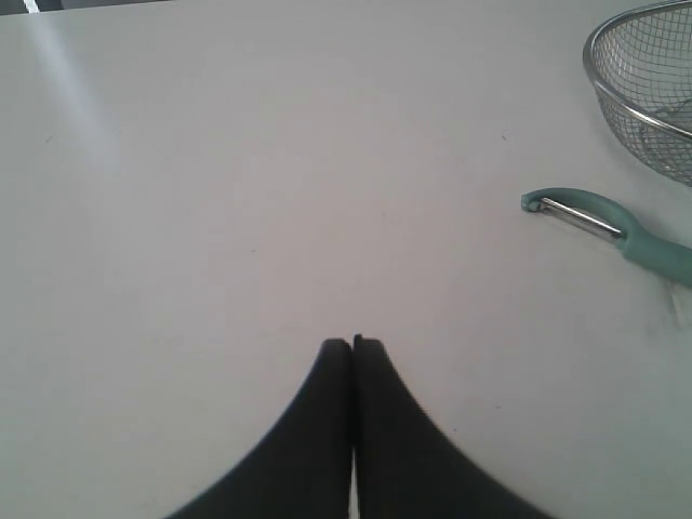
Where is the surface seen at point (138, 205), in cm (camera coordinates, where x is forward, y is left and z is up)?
(36.7, 14.1, 2.0)

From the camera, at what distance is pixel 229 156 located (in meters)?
0.41

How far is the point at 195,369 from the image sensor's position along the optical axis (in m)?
0.27

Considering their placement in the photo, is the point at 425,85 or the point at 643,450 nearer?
the point at 643,450

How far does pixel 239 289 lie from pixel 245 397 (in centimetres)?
7.0

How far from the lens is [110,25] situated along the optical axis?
624 millimetres

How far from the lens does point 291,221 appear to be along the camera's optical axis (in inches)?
13.59

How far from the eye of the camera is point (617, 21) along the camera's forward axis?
407 mm

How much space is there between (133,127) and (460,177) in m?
0.27

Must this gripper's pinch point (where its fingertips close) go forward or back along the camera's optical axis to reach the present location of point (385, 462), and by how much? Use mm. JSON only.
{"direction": "back", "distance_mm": 48}

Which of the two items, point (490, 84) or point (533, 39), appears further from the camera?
point (533, 39)

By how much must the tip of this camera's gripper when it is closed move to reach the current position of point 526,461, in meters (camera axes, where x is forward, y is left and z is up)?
(0.104, -0.074, -0.062)

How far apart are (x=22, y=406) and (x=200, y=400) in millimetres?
85

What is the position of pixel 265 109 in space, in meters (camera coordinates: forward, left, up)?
(0.458, 0.068, 0.108)

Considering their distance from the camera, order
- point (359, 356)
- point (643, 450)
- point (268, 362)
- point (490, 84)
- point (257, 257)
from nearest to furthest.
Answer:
point (359, 356) → point (643, 450) → point (268, 362) → point (257, 257) → point (490, 84)

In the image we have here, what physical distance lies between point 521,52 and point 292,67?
0.718 ft

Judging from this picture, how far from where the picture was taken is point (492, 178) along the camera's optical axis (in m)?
0.37

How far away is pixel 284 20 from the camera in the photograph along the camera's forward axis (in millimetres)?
607

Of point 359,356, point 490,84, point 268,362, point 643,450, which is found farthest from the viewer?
point 490,84

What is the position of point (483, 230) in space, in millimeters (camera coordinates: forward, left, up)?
(328, -86, 3)

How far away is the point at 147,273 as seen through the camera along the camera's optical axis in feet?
1.04

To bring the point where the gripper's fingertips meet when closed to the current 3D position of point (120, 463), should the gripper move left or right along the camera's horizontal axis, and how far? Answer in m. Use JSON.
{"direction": "left", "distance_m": 0.098}

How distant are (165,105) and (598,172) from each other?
13.96 inches

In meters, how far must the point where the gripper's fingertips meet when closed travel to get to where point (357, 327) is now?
0.16

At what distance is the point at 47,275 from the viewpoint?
32.1 cm

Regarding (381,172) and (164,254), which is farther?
(381,172)

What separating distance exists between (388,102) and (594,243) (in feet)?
0.70
